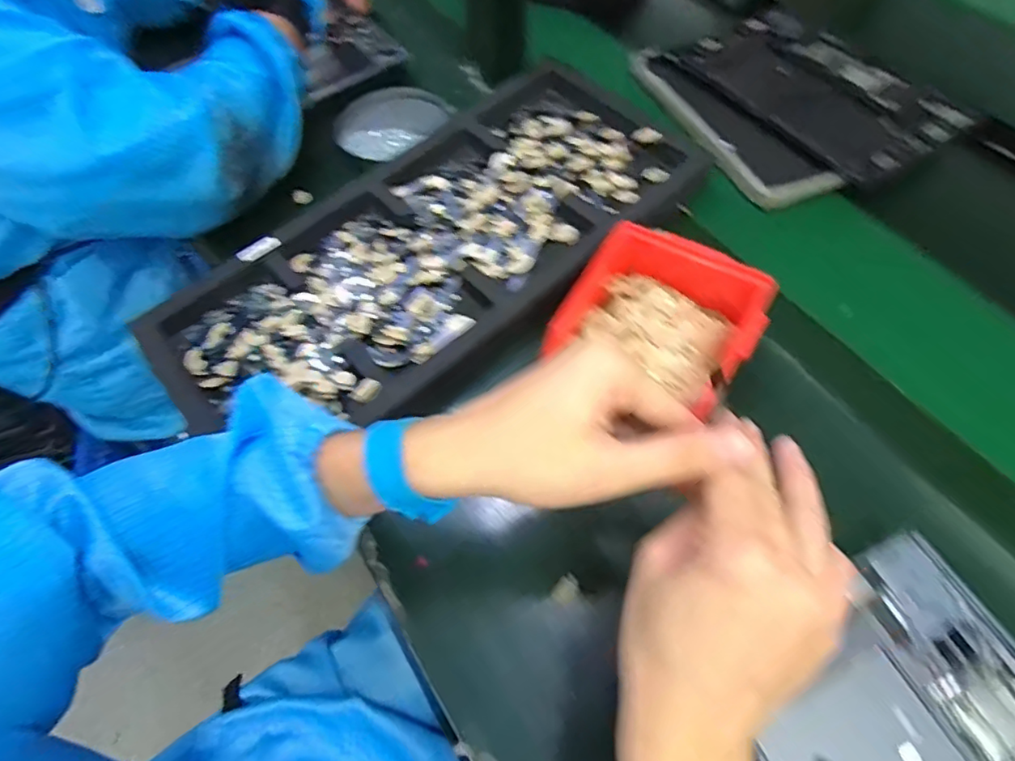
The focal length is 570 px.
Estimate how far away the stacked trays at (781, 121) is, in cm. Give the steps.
Endpoints: (631, 65), (974, 123)
Physical size ≈ 35.5 cm
Apparent size = √((974 - 631)² + (123 - 65)²) = 348 px
Depth = focal length × physical size / apparent size = 570 × 35.5 / 348 = 58.1 cm
